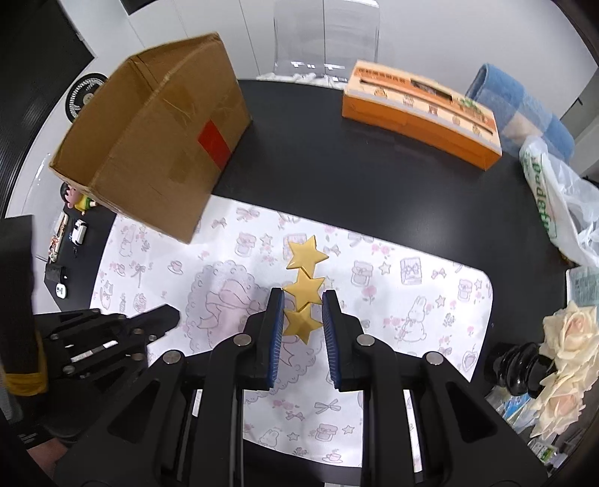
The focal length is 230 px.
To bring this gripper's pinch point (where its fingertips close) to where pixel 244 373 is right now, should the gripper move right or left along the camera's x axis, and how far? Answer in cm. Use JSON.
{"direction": "left", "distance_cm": 2.0}

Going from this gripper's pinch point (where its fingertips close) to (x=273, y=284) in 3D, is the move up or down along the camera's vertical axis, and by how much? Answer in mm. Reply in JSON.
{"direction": "down", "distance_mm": 36}

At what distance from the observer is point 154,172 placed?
0.810 feet

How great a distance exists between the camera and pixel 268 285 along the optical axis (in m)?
0.349

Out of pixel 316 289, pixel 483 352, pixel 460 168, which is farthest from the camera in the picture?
pixel 460 168

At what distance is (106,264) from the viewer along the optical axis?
38.7 centimetres

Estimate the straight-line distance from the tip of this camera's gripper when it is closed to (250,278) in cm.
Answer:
24.0

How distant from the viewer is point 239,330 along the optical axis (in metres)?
0.333

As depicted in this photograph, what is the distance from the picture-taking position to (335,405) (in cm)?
28.8

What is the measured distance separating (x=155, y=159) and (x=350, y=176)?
310 mm

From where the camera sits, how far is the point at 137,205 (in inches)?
9.38

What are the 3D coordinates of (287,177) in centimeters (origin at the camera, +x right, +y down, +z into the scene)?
(-2.4, -10.6, 39.7)

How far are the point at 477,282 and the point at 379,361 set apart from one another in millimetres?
381

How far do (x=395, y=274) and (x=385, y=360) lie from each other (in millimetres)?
294

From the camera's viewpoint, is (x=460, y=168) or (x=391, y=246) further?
(x=460, y=168)

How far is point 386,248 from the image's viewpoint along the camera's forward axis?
1.140 ft

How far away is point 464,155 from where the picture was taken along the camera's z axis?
36.8 cm

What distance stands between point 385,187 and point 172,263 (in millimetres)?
405

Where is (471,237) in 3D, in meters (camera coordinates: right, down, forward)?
(0.312, 0.000, 0.338)

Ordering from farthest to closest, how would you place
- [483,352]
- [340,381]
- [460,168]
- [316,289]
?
1. [460,168]
2. [483,352]
3. [316,289]
4. [340,381]

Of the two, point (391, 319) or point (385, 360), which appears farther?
point (391, 319)

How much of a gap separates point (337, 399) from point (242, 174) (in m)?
0.419

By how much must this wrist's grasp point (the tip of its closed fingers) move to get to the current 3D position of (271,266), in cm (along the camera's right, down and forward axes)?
(-4.6, 0.9, 22.7)

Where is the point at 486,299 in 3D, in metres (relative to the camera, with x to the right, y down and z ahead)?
(0.333, 0.111, 0.305)

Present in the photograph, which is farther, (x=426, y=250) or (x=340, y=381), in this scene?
(x=426, y=250)

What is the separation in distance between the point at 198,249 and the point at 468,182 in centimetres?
53.4
